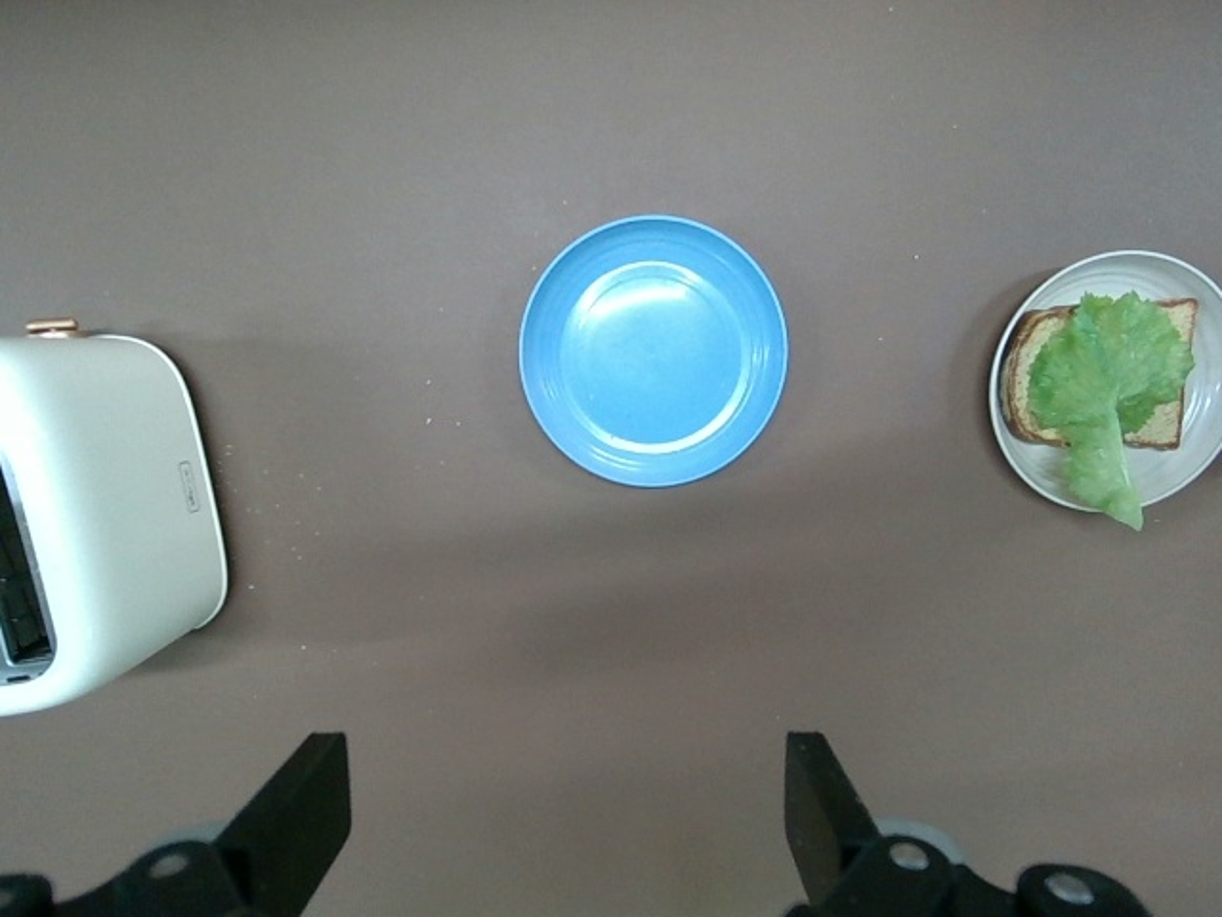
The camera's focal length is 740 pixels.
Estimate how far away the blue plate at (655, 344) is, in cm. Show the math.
Physical size ≈ 19.9 cm
Edges: (653, 216), (653, 486)
Size in pixels = 486 - 216 = 270 px
Depth = focal length * physical size / size in pixels = 740 * 19.9 / 270 = 54.5 cm
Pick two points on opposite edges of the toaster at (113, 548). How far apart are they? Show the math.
Physical size ≈ 23.5 cm
Edges: (113, 335), (113, 677)
Size in pixels = 677 - 335 = 342 px
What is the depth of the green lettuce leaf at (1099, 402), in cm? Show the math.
Physical size ≈ 15.0 cm
Edges: (1071, 491), (1135, 293)
Size in pixels = sqrt((1135 - 1071)^2 + (491 - 293)^2) = 208 px
Depth = focal length * physical size / size in pixels = 740 * 15.0 / 208 = 53.4 cm
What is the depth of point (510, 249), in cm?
55.6
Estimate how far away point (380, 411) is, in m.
0.573
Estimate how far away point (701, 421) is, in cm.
57.3
